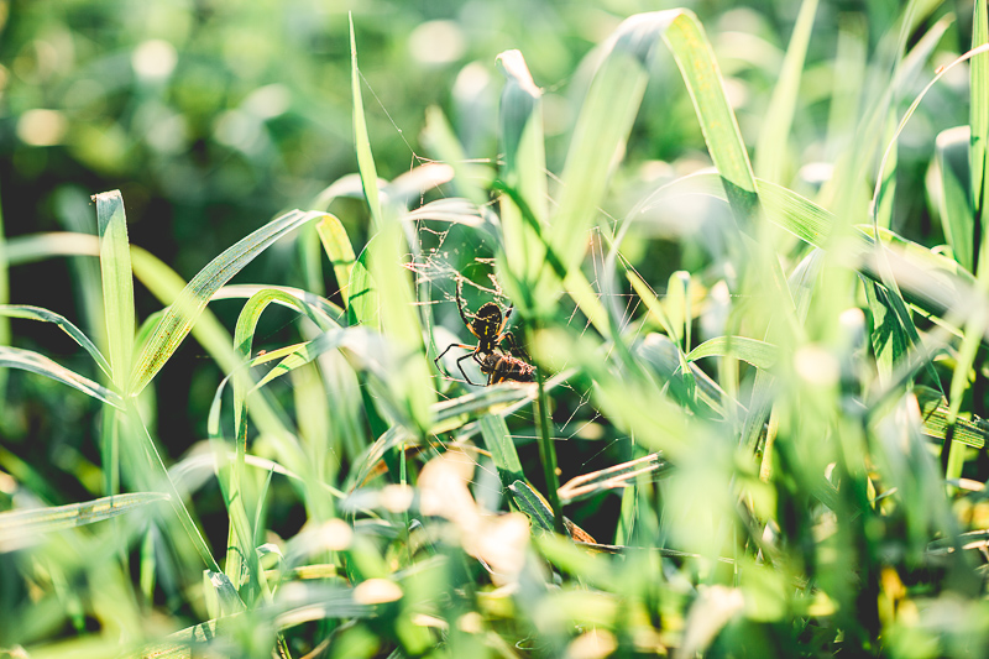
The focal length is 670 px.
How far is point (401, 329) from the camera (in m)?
0.22
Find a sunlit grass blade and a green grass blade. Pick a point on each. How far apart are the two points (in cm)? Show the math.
Sunlit grass blade: at (523, 179), depth ≈ 21.2 cm
Green grass blade: at (602, 134), depth ≈ 19.7 cm
Gap in the image plane ≈ 2.5 cm
Depth gap = 21.2 - 19.7 = 1.5 cm
Distance = √(gap in the image plane² + depth gap²) = √(2.5² + 1.5²) = 2.9 cm
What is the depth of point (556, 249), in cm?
20.9
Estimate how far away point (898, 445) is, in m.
0.19
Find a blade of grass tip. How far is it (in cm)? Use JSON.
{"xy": [391, 276], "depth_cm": 20.3}
